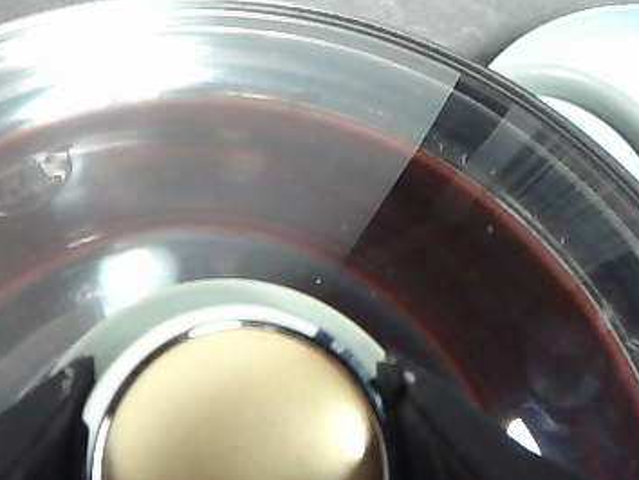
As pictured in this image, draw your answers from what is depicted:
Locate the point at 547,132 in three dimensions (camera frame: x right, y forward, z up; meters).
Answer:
(0.056, 0.211, 0.027)

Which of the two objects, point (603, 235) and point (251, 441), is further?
point (603, 235)

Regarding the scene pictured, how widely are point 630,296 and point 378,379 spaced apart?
0.099m

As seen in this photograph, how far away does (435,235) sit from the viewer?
218 millimetres

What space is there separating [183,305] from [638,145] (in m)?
0.306

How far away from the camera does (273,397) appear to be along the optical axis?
0.352 feet

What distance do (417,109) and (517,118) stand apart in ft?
0.080

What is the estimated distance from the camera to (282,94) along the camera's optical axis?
0.212 meters

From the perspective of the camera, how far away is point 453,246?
0.216 metres

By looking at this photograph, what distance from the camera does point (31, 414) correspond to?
106 millimetres

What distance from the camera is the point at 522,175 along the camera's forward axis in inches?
8.24

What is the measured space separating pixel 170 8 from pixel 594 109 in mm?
240

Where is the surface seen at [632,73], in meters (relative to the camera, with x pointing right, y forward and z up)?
(0.143, 0.392, 0.077)

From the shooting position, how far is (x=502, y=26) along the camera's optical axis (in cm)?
39.8

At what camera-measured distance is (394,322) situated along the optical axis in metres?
0.222

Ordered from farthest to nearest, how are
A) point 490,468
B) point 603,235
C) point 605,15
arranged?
point 605,15 > point 603,235 > point 490,468

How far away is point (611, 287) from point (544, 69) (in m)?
0.203

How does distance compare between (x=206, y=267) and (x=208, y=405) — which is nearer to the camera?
(x=208, y=405)

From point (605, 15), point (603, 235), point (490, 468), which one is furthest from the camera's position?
point (605, 15)

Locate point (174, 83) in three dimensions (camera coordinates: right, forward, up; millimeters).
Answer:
(-37, 208, 40)

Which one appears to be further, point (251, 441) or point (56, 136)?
point (56, 136)

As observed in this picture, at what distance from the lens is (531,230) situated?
0.681 ft
